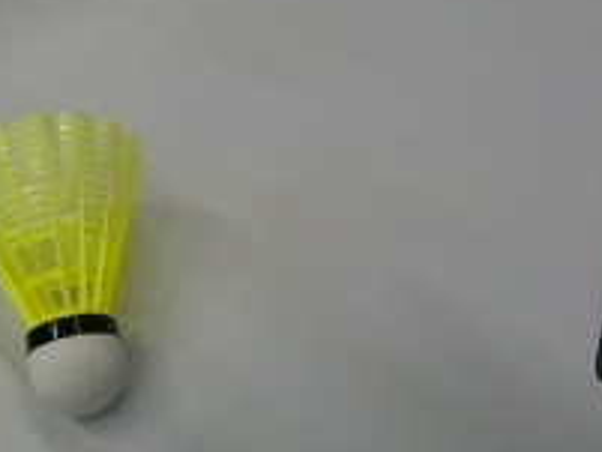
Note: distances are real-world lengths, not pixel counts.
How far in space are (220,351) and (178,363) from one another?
1.3cm

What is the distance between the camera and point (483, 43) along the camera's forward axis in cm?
28.8

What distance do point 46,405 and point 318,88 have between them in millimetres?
165

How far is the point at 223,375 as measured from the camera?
0.185m

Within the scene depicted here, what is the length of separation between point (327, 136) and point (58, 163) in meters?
0.107

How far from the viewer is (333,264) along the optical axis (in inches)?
8.22

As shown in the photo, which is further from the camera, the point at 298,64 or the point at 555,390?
the point at 298,64

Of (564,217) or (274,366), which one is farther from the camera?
(564,217)

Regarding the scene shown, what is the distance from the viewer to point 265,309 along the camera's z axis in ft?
0.653

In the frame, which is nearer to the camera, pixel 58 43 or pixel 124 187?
pixel 124 187

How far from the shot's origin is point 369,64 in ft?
0.924

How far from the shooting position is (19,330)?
197mm

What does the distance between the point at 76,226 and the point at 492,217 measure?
0.131 m

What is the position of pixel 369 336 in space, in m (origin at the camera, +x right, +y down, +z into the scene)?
(0.019, 0.031, 0.191)

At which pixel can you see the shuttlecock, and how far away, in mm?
[58, 243], 176 mm

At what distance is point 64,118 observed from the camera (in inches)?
7.29

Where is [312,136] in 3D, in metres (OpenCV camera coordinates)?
(0.004, -0.035, 0.251)

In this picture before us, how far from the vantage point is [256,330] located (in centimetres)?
19.4
